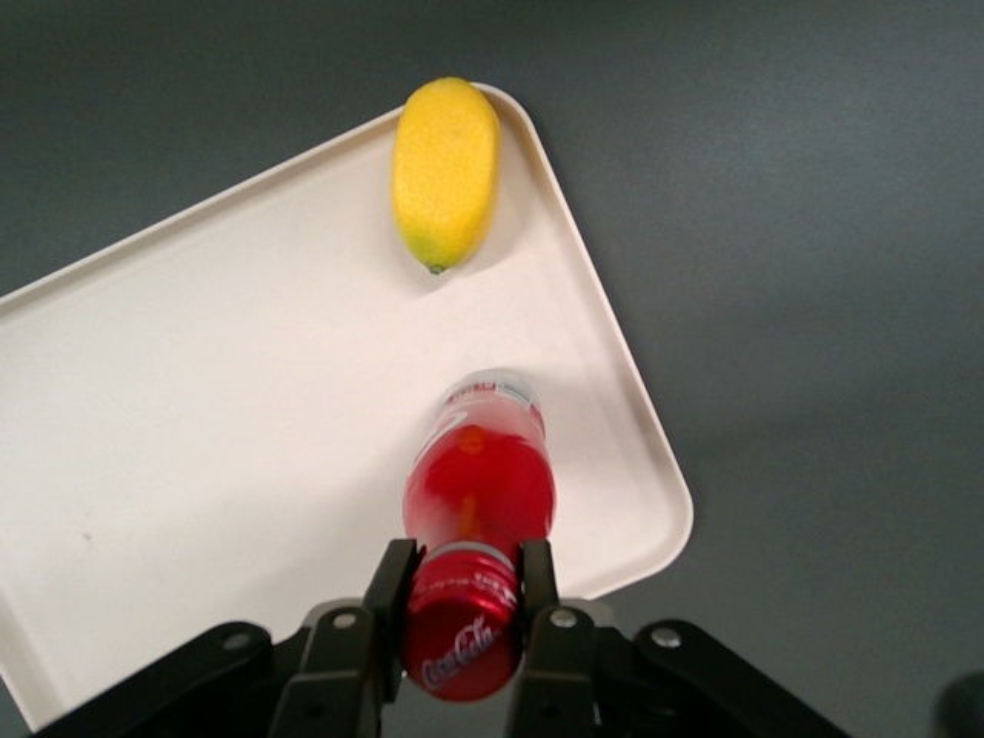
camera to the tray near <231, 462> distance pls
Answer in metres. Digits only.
0.310
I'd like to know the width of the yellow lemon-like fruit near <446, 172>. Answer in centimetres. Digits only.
4.6
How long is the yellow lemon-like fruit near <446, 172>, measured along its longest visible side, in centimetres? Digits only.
8.1
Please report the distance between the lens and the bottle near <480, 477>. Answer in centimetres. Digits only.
16.9
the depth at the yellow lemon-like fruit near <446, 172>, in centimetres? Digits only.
24.9
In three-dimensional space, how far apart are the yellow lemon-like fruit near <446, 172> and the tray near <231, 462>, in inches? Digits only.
7.4
